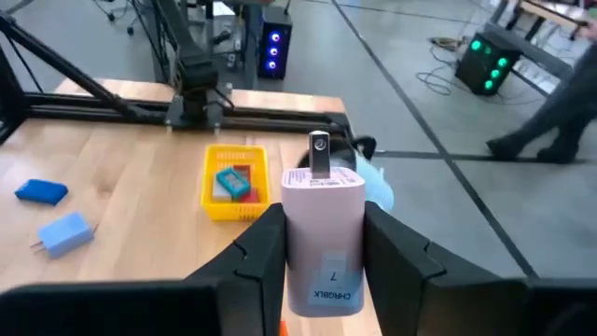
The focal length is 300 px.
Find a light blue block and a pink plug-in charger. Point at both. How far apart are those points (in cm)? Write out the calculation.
Light blue block: pixel (67, 232), depth ≈ 44.1 cm
Pink plug-in charger: pixel (322, 190), depth ≈ 9.2 cm
Gap across the image ≈ 35.7 cm
Depth gap = 44.1 − 9.2 = 34.9 cm
Straight-line distance = √(gap across the image² + depth gap²) = √(35.7² + 34.9²) = 49.9 cm
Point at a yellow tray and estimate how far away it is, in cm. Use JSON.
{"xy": [225, 155], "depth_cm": 60.1}
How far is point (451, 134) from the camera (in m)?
2.472
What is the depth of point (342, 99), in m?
2.604
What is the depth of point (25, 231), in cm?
46.0
